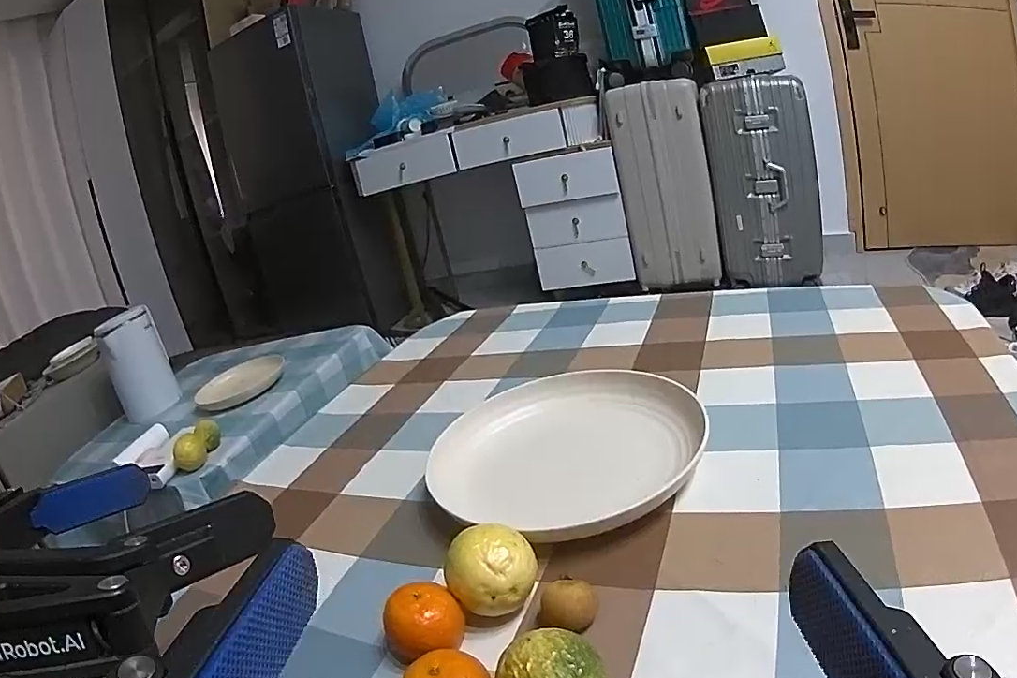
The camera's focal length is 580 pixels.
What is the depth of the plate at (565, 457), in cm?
39.7
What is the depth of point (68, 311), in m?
2.58
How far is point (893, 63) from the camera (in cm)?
178.0
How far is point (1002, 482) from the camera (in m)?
0.28
